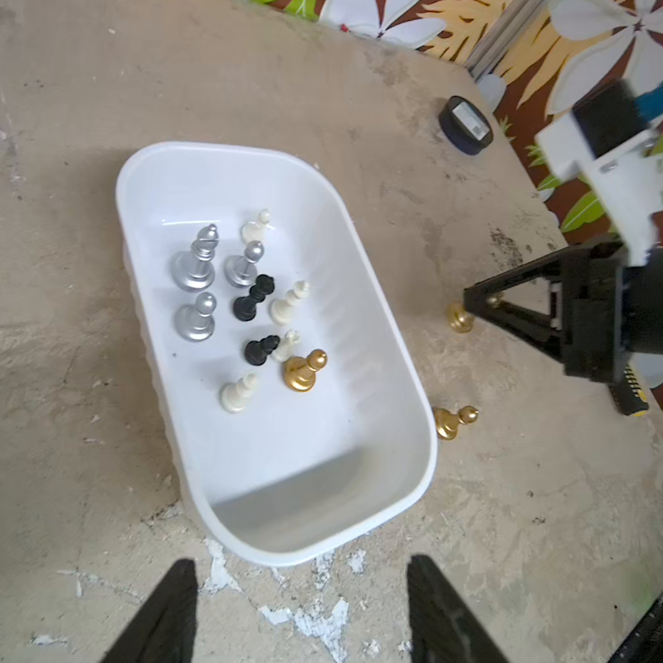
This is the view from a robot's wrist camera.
Q: To get my fingers lined up with the white tub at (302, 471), which way and how far do I move sideways, in cm? Answer in a sentence.
A: The left/right displacement of the white tub relative to the tool tip is 0.4 cm left.
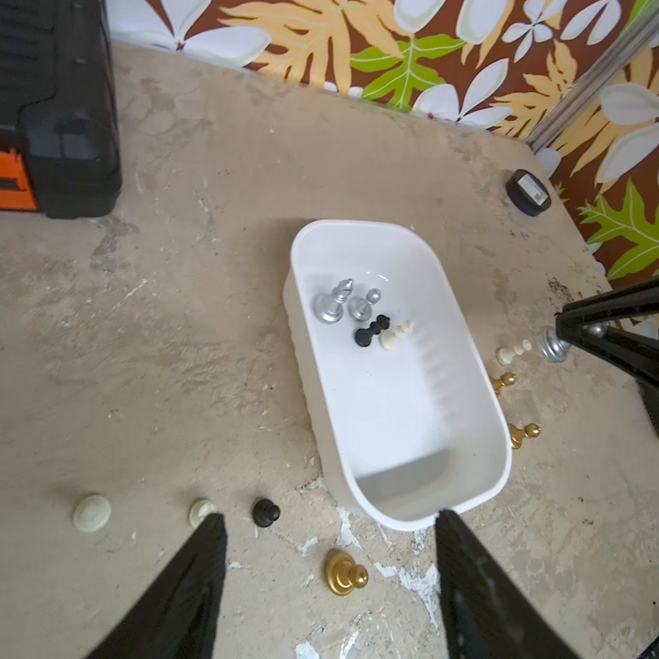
Q: To get my fingers lined up with the silver pawn at (330, 300), which way and how far do I move sideways, in cm? Answer in a sentence.
A: The left/right displacement of the silver pawn at (330, 300) relative to the tool tip is 0.4 cm left.
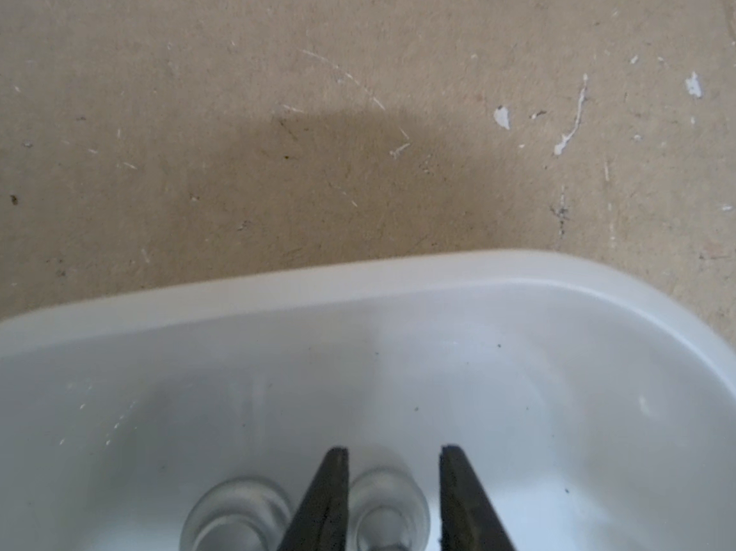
Q: To get my fingers lined up with the white rounded plastic storage box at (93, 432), which way and how far do I move sideways, in cm? Answer in a sentence.
A: The left/right displacement of the white rounded plastic storage box relative to the tool tip is 8.0 cm left.
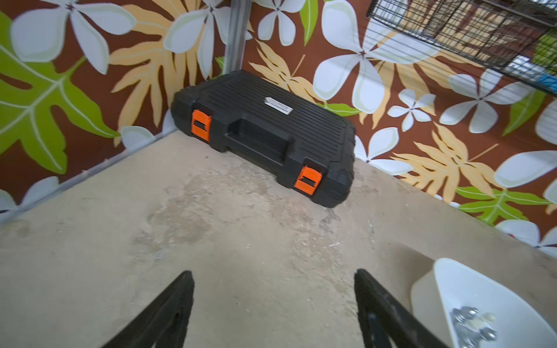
Q: To get my fingers lined up with the orange latch at (310, 177), which way and how far do I move sideways, in cm? Answer in a sentence.
A: The left/right displacement of the orange latch at (310, 177) relative to the tool tip is 5.9 cm right.
